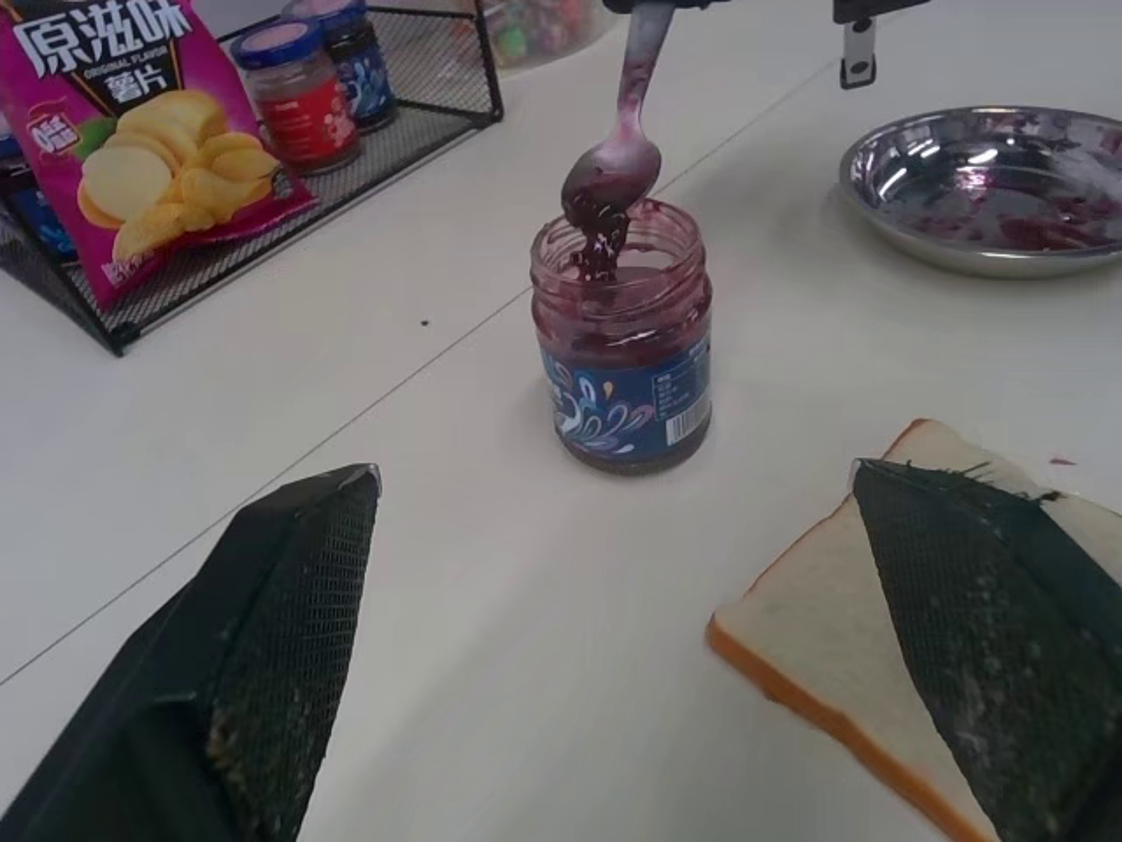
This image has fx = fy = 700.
width of the jam near (621, 307) in scene: 5 centimetres
